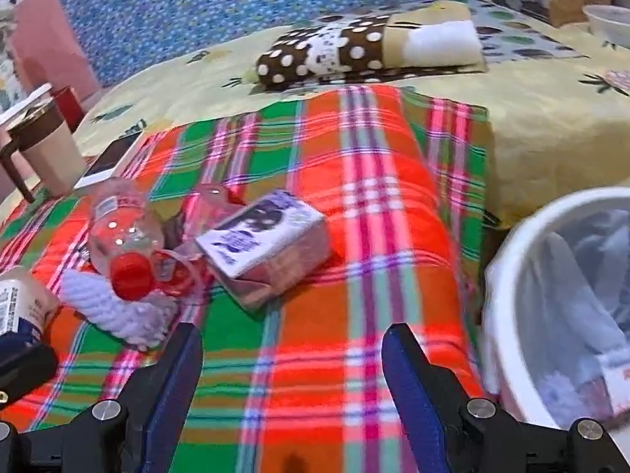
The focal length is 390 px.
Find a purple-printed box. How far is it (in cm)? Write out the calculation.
Location: (274, 242)
Edges: (218, 279), (321, 213)
Size in the image = √((321 − 218)² + (279 − 213)²) = 122 px
Physical size ≈ 7.4 cm
Distance = focal length × physical size / size in the image = 390 × 7.4 / 122 = 23.7 cm
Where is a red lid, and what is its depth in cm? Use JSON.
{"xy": [132, 279], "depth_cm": 23.7}
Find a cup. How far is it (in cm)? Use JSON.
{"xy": [41, 135], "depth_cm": 45.3}
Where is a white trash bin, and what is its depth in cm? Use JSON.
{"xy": [611, 276], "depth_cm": 25.0}
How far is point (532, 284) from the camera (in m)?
0.23
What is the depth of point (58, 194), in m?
0.51
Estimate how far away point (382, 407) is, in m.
0.17
